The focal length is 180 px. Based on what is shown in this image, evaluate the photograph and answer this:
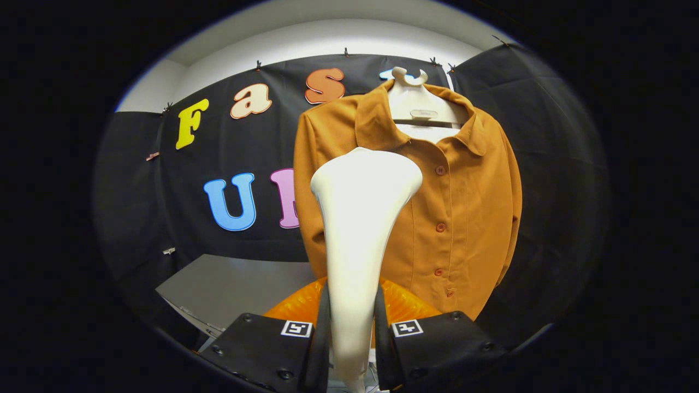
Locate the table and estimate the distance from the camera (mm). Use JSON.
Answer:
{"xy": [235, 289], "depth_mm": 318}

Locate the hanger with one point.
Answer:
(418, 100)

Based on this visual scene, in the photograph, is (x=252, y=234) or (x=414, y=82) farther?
(x=252, y=234)

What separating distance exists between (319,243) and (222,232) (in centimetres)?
88.0

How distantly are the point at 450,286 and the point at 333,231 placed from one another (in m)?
0.301

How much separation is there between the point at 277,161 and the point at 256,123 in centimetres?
26.4

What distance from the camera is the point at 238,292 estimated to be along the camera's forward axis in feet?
1.015

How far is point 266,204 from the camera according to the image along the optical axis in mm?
808

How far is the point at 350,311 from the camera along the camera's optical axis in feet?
0.334

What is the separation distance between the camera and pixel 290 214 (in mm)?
830

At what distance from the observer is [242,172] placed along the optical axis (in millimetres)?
756

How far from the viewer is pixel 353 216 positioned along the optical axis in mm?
116

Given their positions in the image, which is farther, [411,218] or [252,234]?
[252,234]

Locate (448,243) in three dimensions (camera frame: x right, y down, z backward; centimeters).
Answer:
(16.1, 7.8, -26.7)

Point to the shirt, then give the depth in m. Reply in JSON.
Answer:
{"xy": [464, 207], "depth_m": 0.259}

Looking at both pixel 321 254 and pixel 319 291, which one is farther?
pixel 321 254

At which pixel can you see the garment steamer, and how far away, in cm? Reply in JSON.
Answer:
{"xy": [358, 218], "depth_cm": 11.6}

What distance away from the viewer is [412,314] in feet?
0.258

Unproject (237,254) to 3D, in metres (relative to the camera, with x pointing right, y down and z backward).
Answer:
(-0.664, 0.332, -0.837)

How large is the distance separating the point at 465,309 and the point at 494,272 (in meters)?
0.114

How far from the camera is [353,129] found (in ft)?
0.831
